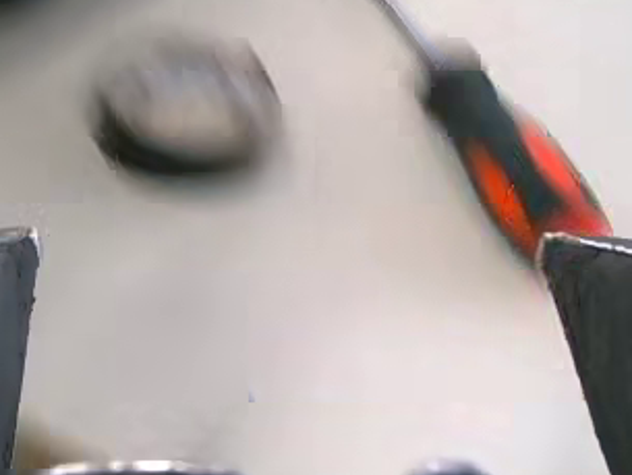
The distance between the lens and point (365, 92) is 26 centimeters.
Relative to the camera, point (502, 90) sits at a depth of 29 centimeters.
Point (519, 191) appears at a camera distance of 23 centimeters.
